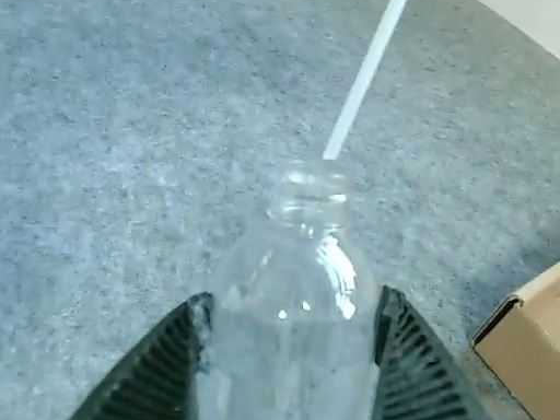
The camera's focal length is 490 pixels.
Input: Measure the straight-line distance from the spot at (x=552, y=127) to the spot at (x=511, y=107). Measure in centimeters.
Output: 3.3 cm.
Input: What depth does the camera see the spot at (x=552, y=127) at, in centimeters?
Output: 36.0 cm.
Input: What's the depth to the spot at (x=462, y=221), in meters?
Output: 0.278 m.
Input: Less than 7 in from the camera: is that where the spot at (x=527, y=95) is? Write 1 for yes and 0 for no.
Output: 0
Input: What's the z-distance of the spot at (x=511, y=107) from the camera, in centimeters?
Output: 36.9 cm.
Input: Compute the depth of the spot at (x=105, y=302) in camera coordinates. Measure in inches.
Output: 8.3 in.
